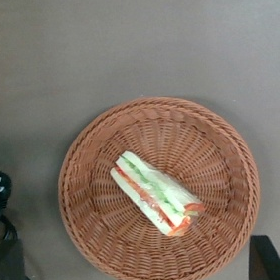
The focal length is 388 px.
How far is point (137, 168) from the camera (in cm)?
55.7
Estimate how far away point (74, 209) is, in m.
0.572
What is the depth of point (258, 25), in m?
0.587
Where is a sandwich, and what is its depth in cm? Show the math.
Position in the image: (158, 193)
Edge pixels: (140, 208), (167, 175)
Apparent span = √((167 − 140)² + (208 − 175)²) = 43 px
Actual span ≈ 6.0 cm
Depth = focal length × actual span ÷ apparent span = 388 × 6.0 ÷ 43 = 54.1 cm
